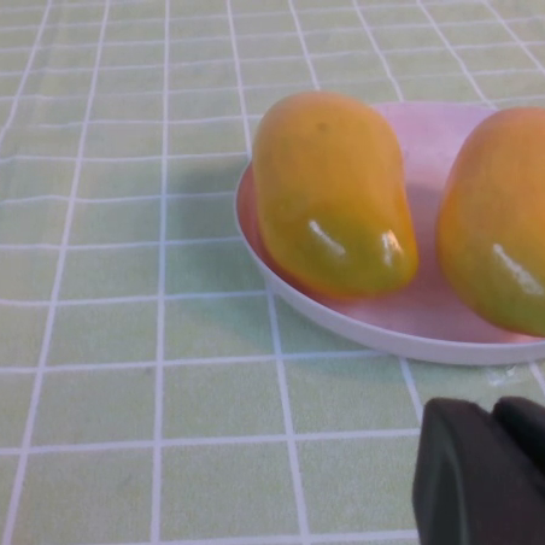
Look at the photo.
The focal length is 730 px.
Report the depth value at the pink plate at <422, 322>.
approx. 296 mm
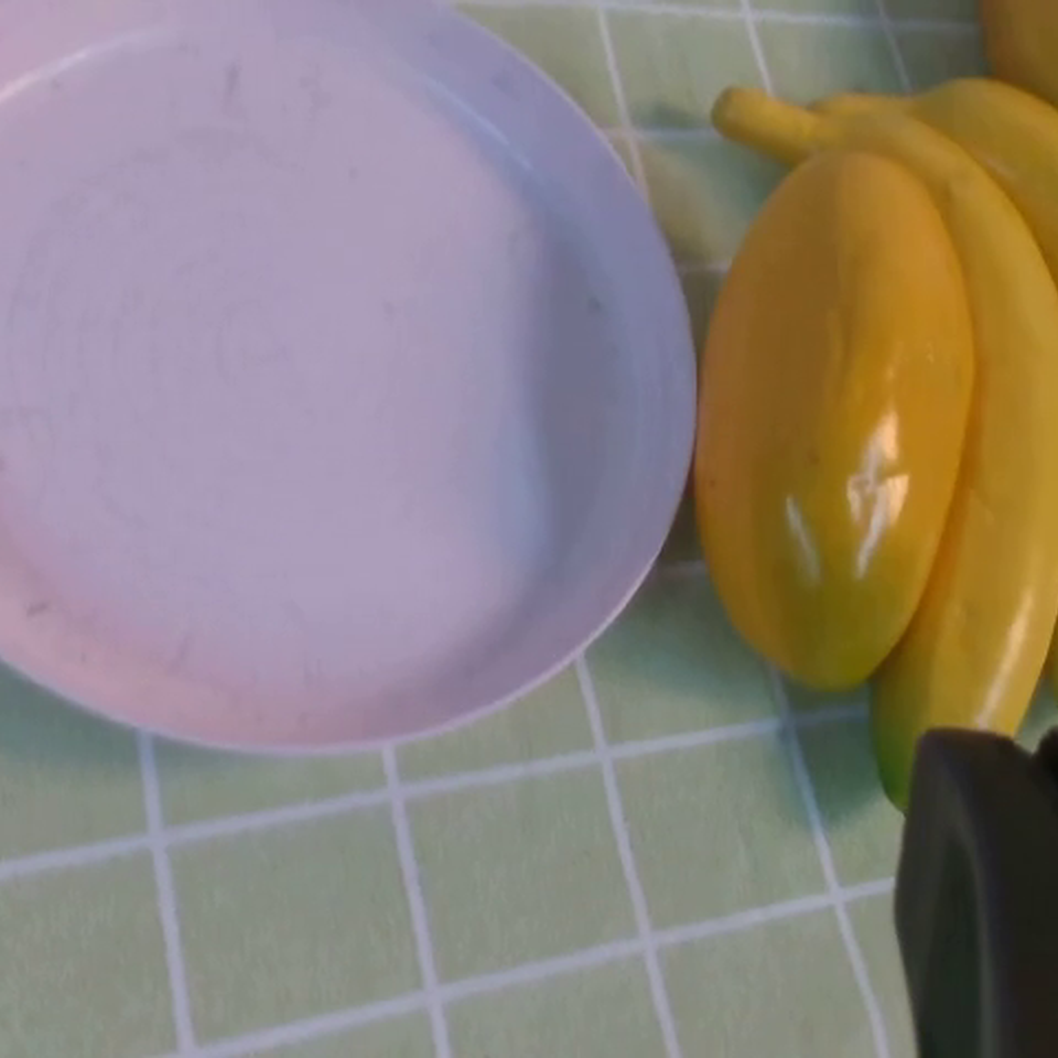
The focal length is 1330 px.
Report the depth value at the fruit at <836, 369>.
approx. 281 mm
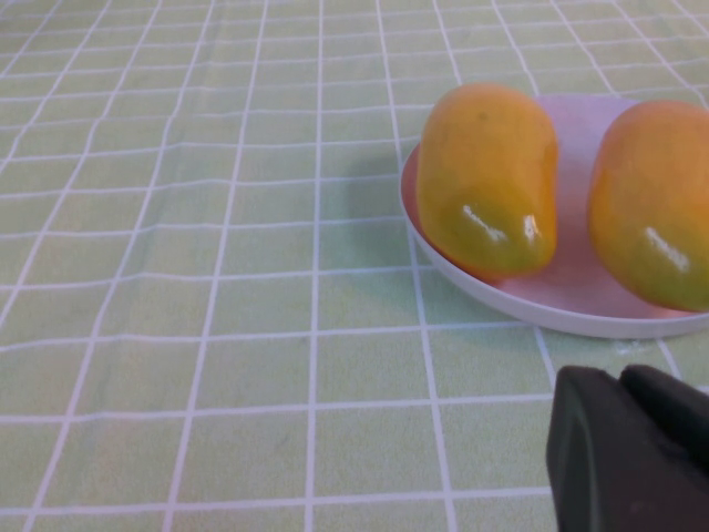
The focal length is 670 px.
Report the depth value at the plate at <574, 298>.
approx. 294 mm
